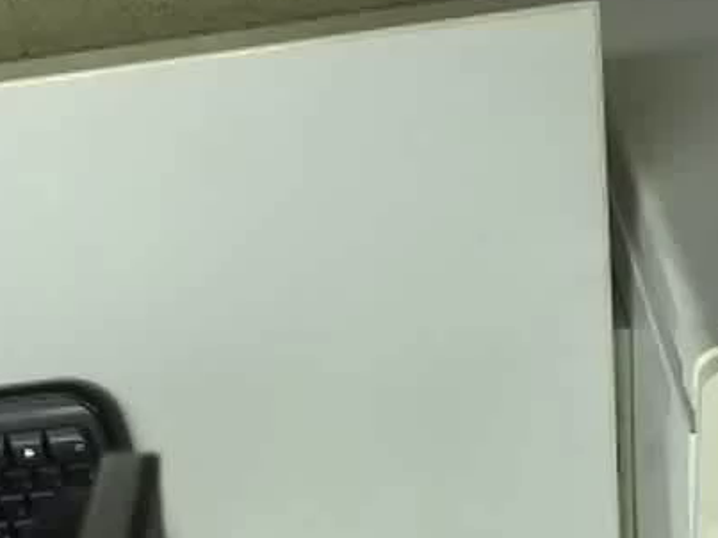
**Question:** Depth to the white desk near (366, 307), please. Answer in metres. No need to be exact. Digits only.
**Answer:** 0.72

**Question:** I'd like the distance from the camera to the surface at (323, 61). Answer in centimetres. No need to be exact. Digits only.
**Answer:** 66

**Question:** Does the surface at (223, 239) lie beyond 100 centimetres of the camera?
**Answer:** no

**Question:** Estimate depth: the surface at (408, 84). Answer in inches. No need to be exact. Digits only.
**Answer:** 26

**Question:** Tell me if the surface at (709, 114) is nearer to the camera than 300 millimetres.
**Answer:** no

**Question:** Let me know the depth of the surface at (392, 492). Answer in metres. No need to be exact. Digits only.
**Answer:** 0.78

